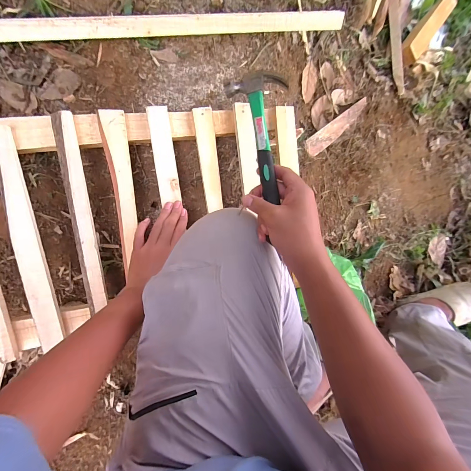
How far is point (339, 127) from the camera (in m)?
0.756
